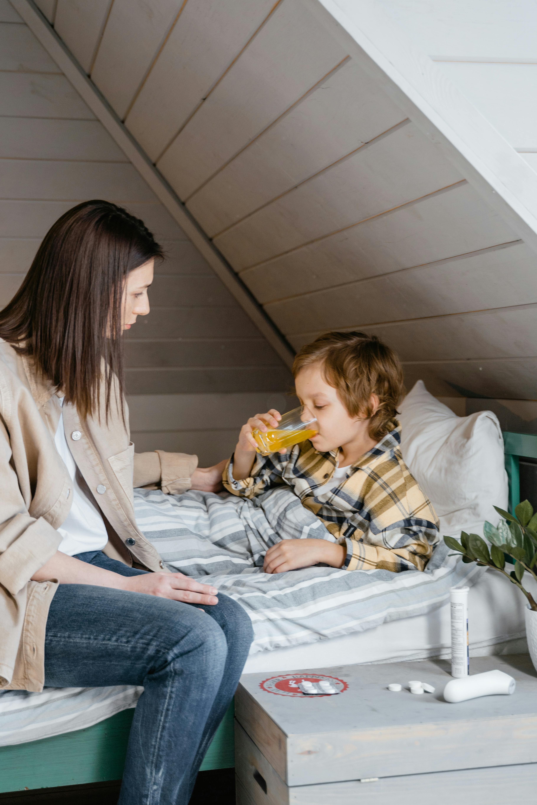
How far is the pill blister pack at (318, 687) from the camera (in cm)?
114.0
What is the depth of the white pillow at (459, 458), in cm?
168.8
